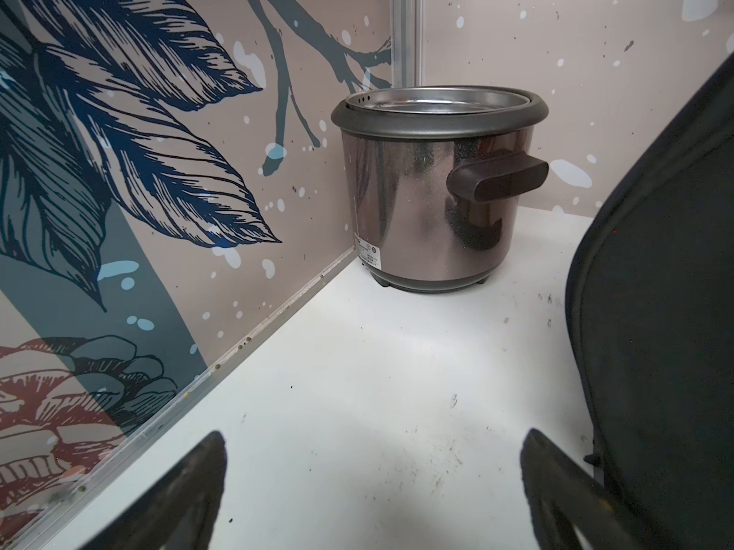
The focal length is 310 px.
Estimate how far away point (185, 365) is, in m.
0.327
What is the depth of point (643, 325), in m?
0.132
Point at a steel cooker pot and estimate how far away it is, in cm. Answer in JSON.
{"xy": [442, 168], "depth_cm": 25.0}
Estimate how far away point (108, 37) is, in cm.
22.0
